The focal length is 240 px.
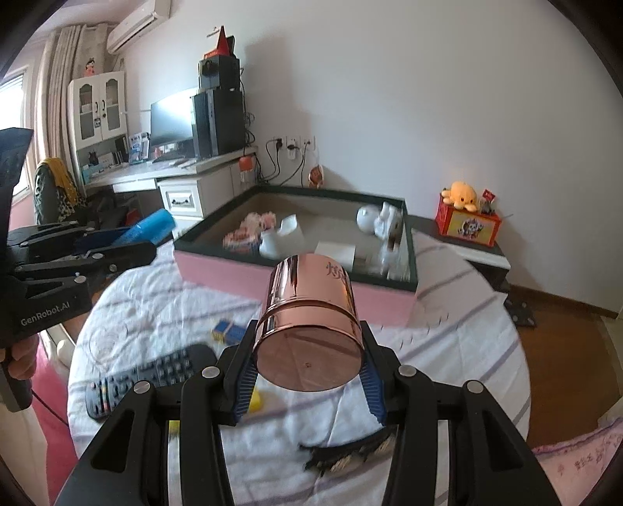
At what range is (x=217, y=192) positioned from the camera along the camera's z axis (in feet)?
3.587

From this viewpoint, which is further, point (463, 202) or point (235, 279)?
point (463, 202)

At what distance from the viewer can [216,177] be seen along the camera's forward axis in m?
1.053

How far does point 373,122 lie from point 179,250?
117.6 centimetres

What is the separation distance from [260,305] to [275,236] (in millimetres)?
80

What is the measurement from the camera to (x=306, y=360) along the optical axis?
0.090 m

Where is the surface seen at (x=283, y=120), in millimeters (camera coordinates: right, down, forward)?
(-132, -828, 1176)

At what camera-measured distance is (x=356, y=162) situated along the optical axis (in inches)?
47.03

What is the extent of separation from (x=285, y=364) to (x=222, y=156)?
121.5 cm

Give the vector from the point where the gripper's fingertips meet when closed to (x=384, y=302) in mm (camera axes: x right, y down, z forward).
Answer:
(71, -4, 84)

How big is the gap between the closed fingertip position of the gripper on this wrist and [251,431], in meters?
0.095

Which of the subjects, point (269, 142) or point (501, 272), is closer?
point (501, 272)

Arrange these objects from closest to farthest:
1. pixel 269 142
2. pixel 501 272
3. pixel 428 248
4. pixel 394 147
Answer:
pixel 428 248, pixel 501 272, pixel 394 147, pixel 269 142

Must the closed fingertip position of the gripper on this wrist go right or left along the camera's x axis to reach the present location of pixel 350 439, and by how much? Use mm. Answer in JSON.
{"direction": "right", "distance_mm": 30}

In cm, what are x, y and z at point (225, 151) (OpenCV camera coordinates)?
(-42.7, -60.2, 110.8)

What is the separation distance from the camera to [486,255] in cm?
90.6

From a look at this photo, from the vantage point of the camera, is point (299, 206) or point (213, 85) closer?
point (299, 206)

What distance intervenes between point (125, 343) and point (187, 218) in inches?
40.43

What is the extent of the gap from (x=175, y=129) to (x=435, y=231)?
1.689 meters

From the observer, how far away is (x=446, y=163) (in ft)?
3.368

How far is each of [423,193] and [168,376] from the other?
134.5 cm

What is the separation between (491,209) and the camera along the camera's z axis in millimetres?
1038

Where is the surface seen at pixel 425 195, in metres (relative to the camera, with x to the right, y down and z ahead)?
(0.653, -0.389, 1.163)

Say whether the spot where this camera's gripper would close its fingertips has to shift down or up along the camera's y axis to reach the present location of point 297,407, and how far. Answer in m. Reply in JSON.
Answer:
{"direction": "down", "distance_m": 0.071}

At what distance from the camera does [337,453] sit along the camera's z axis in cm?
12.3

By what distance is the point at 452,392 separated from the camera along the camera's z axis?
0.063 meters

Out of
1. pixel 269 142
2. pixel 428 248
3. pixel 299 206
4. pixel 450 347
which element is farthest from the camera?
pixel 269 142
